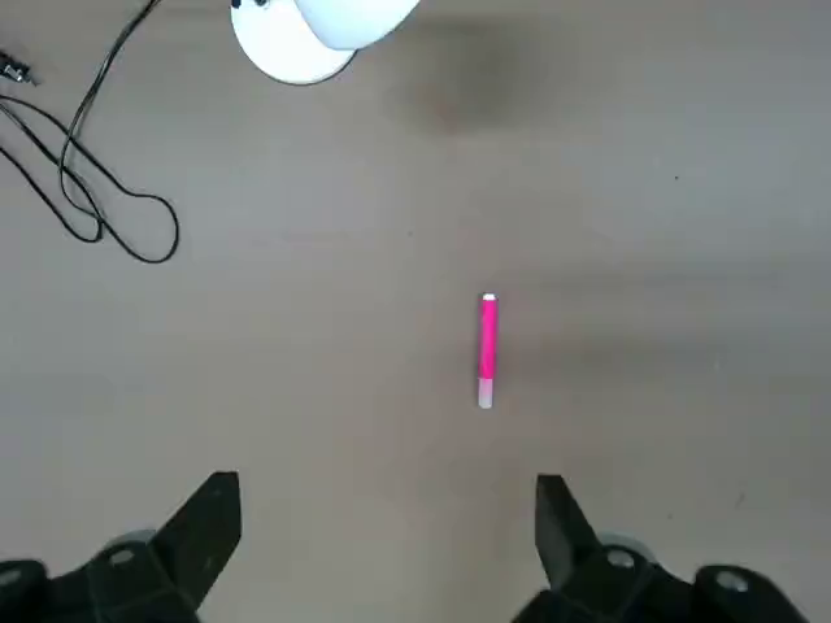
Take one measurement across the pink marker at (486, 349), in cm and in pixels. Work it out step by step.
Actual size ≈ 13.4 cm
Edge pixels: (484, 408), (489, 294)
Apparent size = sqrt((489 - 484)^2 + (408 - 294)^2) = 114 px
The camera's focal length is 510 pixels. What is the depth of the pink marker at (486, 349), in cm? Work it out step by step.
Depth = focal length * actual size / apparent size = 510 * 13.4 / 114 = 59.9 cm
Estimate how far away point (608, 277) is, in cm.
56.9
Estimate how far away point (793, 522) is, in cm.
61.3
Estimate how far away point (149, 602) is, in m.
0.077
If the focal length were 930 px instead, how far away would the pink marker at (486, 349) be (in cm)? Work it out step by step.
Depth = focal length * actual size / apparent size = 930 * 13.4 / 114 = 109.3 cm
